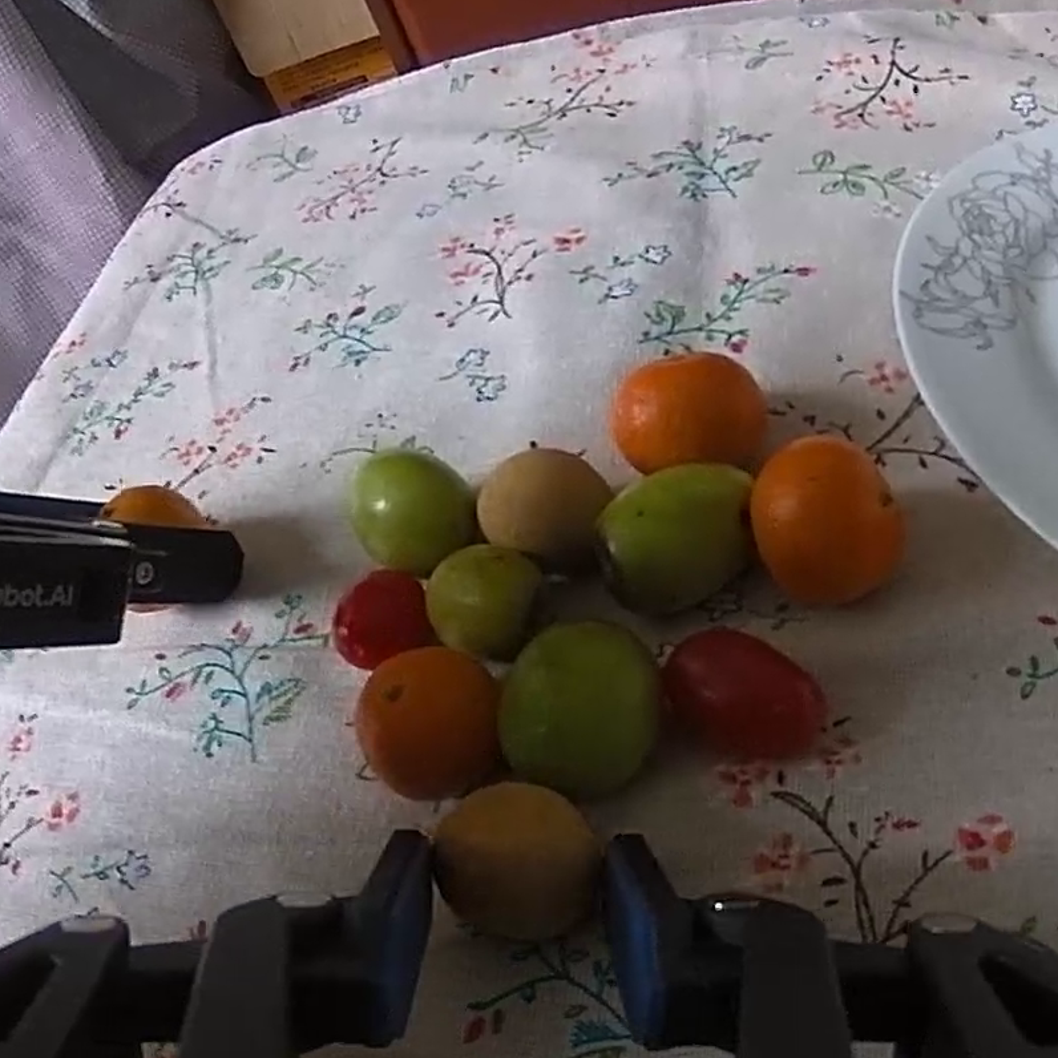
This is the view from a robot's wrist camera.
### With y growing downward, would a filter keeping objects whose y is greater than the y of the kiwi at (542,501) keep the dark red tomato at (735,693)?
Yes.

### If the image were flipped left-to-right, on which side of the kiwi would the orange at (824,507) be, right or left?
Left.

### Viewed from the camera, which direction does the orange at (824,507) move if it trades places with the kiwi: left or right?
Left.

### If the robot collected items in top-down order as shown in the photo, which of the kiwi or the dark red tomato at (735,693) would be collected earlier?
The kiwi.

